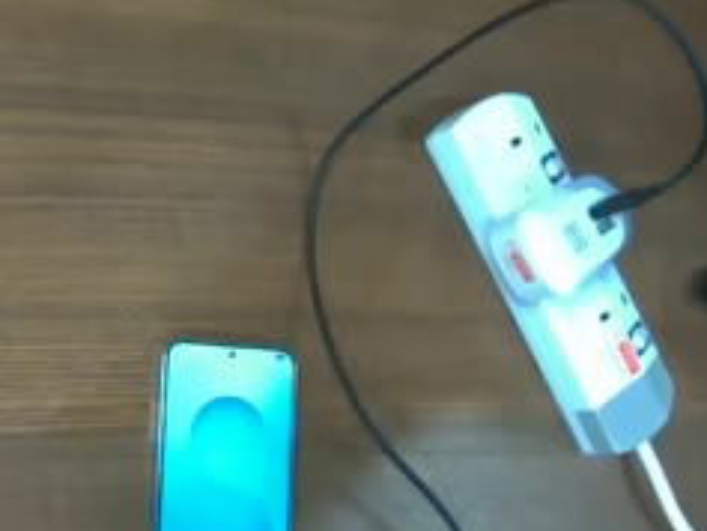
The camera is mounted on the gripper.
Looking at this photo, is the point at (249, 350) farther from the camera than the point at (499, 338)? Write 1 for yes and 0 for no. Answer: 0
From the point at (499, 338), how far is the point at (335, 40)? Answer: 18.8cm
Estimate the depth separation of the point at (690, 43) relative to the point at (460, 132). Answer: 13.5cm
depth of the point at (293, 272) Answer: 51.1cm
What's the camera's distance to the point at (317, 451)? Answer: 50.1cm
